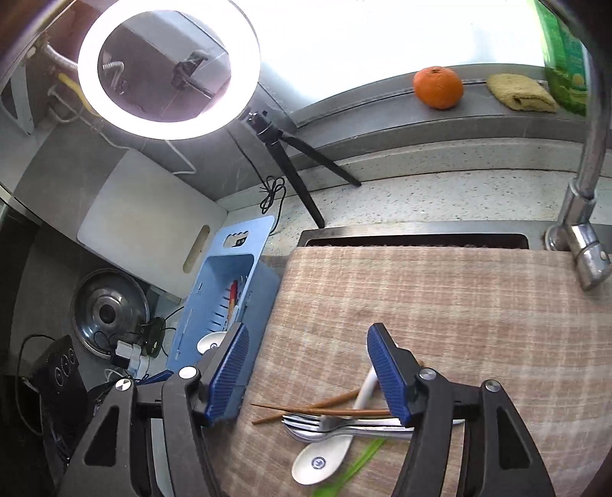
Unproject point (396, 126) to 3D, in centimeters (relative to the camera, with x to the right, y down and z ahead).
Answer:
(12.4, -19.4, 27.2)

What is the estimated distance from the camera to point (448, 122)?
226mm

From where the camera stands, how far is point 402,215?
0.308 metres

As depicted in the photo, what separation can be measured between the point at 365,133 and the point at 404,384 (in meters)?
0.338

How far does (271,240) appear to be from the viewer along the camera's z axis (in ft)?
1.487

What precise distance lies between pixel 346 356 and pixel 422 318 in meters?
0.085

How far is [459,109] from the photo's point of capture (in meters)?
0.216

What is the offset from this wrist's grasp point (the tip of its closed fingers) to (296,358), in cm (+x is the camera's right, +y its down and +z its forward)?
(-1.4, 7.1, 13.2)

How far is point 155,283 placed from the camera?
19.86 inches

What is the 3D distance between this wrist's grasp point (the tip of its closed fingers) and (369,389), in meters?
0.107

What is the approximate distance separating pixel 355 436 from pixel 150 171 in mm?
672

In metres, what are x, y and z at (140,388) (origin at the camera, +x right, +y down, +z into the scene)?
(-0.063, 0.046, 0.064)

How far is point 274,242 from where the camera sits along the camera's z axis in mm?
445

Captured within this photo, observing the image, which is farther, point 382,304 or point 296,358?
point 296,358

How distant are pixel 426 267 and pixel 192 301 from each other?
1.252 feet

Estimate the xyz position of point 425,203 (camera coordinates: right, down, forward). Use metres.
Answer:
(0.164, -0.087, 0.293)

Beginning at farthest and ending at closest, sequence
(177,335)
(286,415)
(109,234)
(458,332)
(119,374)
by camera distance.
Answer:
1. (119,374)
2. (109,234)
3. (177,335)
4. (286,415)
5. (458,332)

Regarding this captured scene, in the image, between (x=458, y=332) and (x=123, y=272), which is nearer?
(x=458, y=332)

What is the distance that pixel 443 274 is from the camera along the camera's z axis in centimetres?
20.3

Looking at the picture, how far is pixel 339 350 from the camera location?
0.775 feet

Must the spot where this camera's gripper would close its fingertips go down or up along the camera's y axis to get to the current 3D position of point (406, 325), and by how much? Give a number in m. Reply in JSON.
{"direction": "down", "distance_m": 0.020}

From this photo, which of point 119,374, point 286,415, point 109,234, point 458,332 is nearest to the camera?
point 458,332

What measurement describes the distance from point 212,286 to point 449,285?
1.289ft

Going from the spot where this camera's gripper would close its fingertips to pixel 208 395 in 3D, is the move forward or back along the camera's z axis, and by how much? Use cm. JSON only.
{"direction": "back", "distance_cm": 6.2}

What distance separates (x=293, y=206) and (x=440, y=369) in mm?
392

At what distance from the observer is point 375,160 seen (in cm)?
32.7
